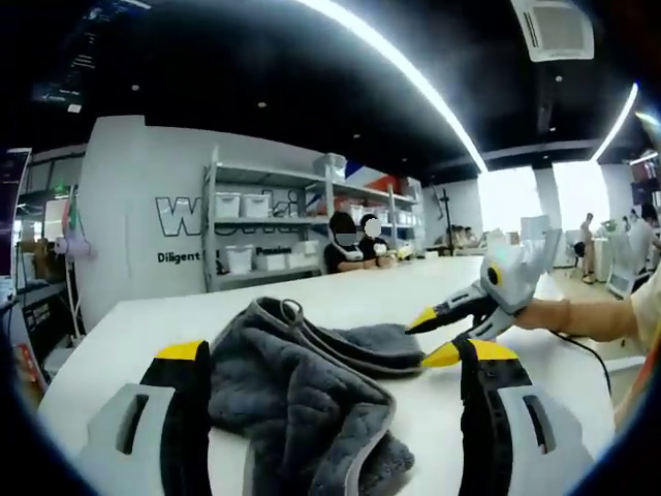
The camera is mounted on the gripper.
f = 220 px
Estimate how far from the lens point x=197, y=154 is. (Unit: feet) Return JSON. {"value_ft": 7.1}
Which sits further from the lens, point x=470, y=143 or point x=343, y=238? Return JSON. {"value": "point x=470, y=143"}
Calculate the distance from point x=197, y=154 to point x=362, y=173. (Unit: feet) Return JSON. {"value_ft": 10.1}
